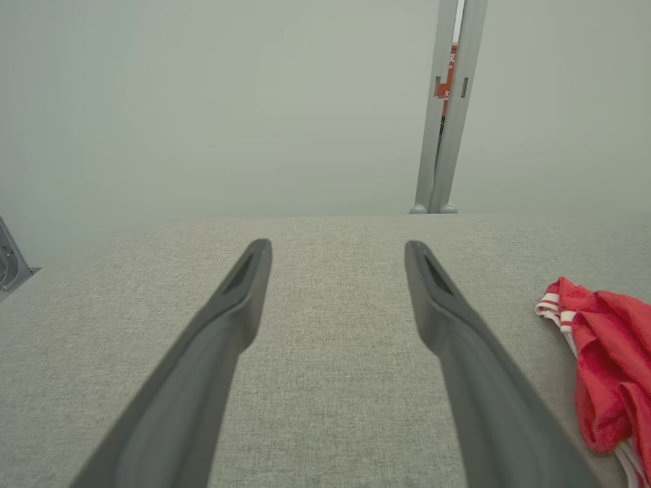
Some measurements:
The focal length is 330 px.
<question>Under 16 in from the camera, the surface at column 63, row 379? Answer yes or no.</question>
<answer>yes</answer>
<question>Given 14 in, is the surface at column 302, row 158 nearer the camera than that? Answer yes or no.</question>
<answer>no</answer>
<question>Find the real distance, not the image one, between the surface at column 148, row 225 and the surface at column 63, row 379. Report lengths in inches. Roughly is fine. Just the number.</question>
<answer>9</answer>
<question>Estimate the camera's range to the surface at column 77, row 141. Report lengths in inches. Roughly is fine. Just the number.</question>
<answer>26</answer>
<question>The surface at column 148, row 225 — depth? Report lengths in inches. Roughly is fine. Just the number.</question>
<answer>16</answer>
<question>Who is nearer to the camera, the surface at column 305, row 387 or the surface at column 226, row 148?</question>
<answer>surface at column 305, row 387</answer>
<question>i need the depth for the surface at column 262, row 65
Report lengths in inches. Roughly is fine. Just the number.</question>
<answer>23</answer>
